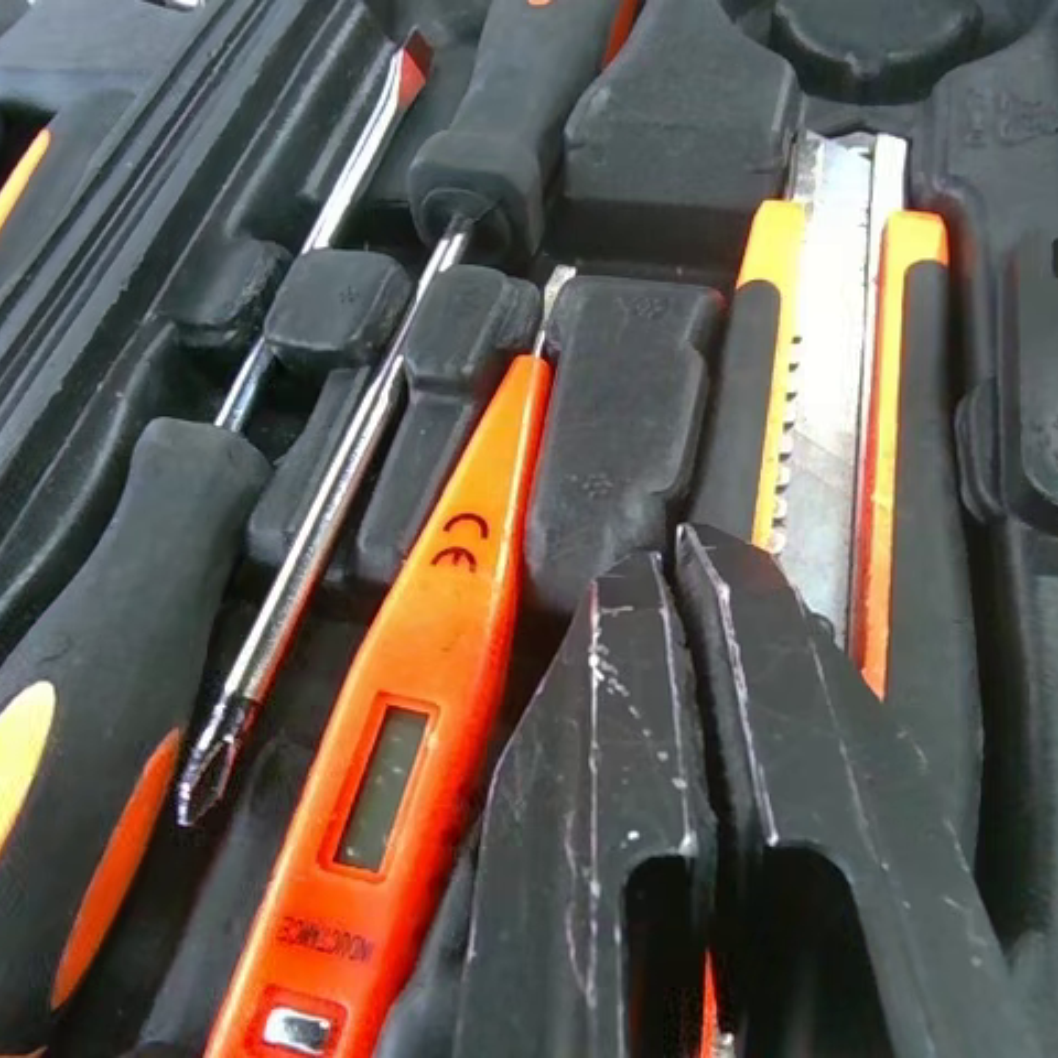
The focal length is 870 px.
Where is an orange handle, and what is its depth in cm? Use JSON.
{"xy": [355, 882], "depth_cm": 8.8}
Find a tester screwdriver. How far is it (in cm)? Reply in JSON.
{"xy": [16, 847], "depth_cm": 9.1}
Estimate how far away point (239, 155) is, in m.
0.146
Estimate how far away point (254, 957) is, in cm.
8.5
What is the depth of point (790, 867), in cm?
5.7
